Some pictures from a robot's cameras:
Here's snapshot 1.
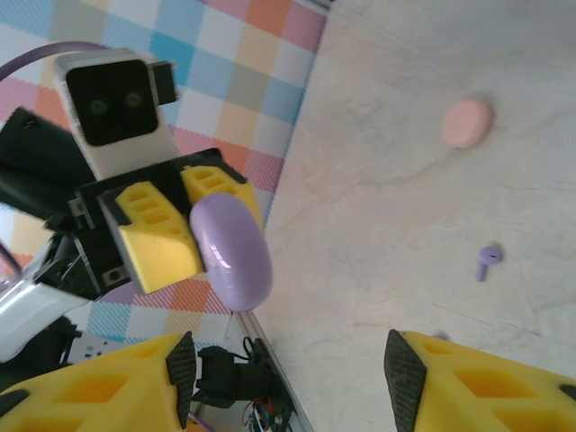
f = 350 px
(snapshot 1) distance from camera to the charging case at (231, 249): 13.3 centimeters
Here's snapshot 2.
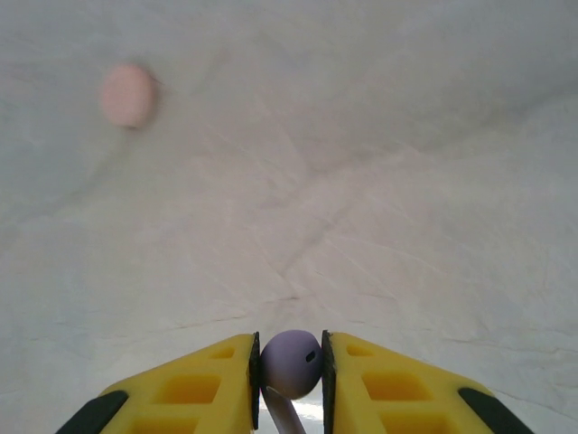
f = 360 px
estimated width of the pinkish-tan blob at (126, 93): 4.6 centimeters
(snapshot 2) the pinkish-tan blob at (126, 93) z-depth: 26.8 centimeters
